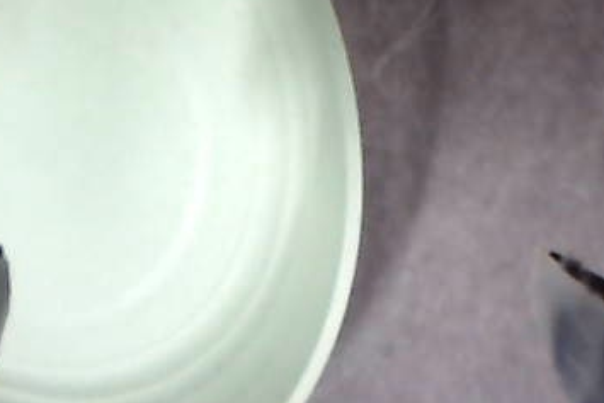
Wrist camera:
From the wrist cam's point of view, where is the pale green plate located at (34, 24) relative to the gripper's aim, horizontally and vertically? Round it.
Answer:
left by 0.06 meters and up by 0.02 meters
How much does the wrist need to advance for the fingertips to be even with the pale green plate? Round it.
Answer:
0.08 meters
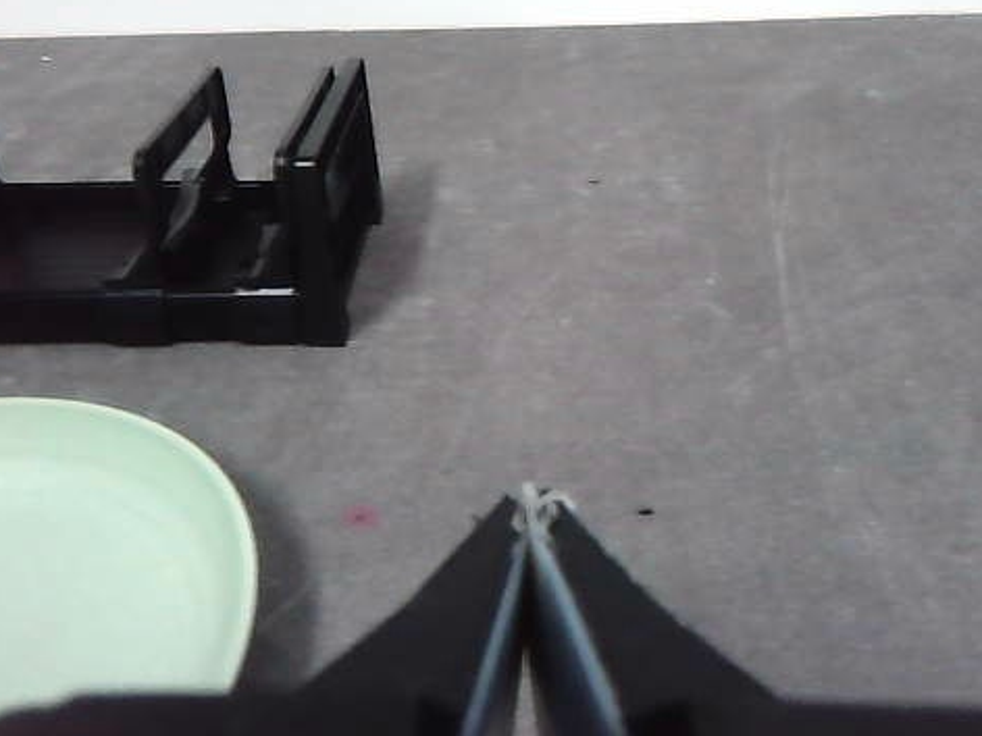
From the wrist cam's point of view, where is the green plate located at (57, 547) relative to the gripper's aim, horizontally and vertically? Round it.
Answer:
left by 0.14 meters and down by 0.09 meters
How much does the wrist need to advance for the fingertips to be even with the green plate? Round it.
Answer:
0.13 meters
